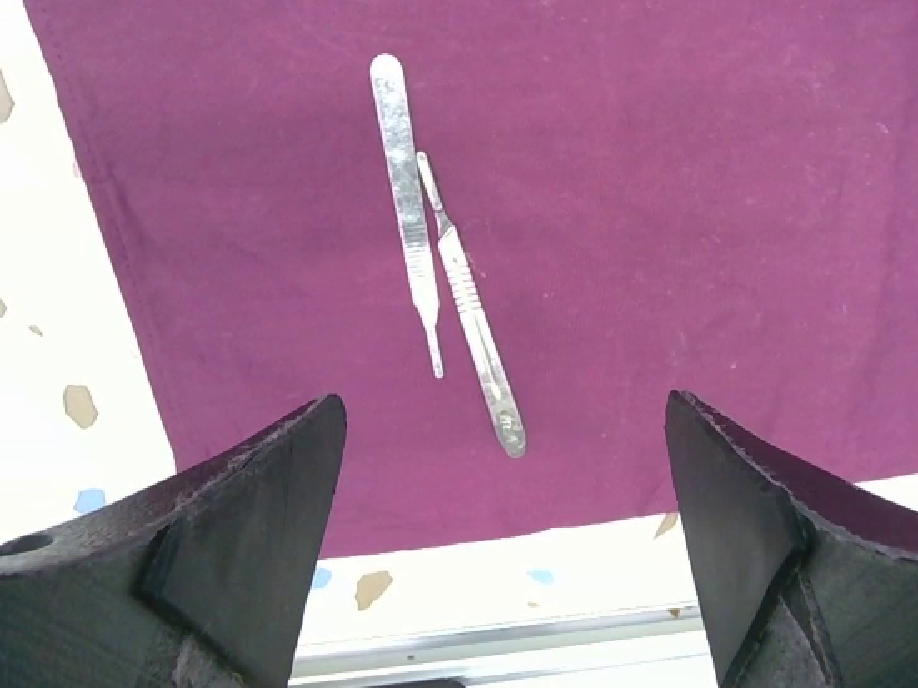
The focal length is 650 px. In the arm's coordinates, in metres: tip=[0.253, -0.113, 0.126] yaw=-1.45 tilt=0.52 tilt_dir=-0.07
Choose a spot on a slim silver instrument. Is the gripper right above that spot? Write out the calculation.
Slim silver instrument: at (503, 412)
Going straight down, the gripper lands at: (487, 264)
Offset right in the image ≈ 0.006 m
Offset up in the image ≈ -0.065 m
Image right, in the arm's axes = (cos(yaw), sin(yaw)) = (cos(-1.45), sin(-1.45)) = (0.121, -0.993)
Image up, in the arm's axes = (-sin(yaw), cos(yaw)) = (0.993, 0.121)
Move = offset right × image right + offset up × image up = 0.006 × (0.121, -0.993) + (-0.065) × (0.993, 0.121) = (-0.064, -0.014) m
New position = tip + move = (0.253, -0.113) + (-0.064, -0.014) = (0.189, -0.127) m
Distance to move = √((-0.064)² + (-0.014)²) = 0.066 m
Lined up (within 0.02 m)? 0.066 ≥ 0.02, so no
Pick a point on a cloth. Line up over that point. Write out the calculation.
Cloth: at (722, 117)
Going straight down, the gripper lands at: (487, 264)
Offset right in the image ≈ 0.090 m
Offset up in the image ≈ 0.056 m
Image right, in the arm's axes = (cos(yaw), sin(yaw)) = (cos(-1.45), sin(-1.45)) = (0.121, -0.993)
Image up, in the arm's axes = (-sin(yaw), cos(yaw)) = (0.993, 0.121)
Move = offset right × image right + offset up × image up = 0.090 × (0.121, -0.993) + 0.056 × (0.993, 0.121) = (0.066, -0.083) m
New position = tip + move = (0.253, -0.113) + (0.066, -0.083) = (0.319, -0.196) m
Distance to move = √(0.066² + (-0.083)²) = 0.106 m
Lined up before the move (within 0.02 m)? 0.106 ≥ 0.02, so no
